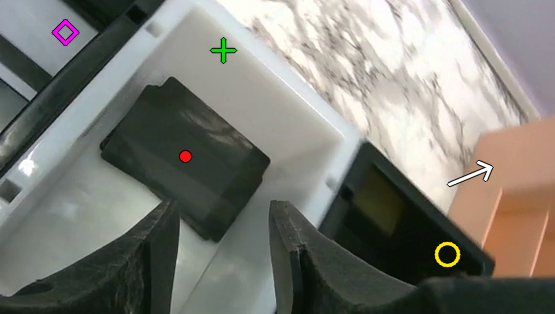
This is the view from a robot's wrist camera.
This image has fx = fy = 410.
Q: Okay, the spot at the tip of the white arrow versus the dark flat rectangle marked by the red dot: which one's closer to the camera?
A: dark flat rectangle marked by the red dot
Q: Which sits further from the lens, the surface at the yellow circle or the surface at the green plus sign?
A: surface at the yellow circle
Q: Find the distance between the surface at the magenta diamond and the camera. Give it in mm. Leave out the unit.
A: 227
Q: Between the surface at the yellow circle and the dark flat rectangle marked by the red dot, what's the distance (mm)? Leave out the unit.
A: 171
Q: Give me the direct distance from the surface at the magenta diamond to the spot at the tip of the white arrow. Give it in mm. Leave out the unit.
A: 345
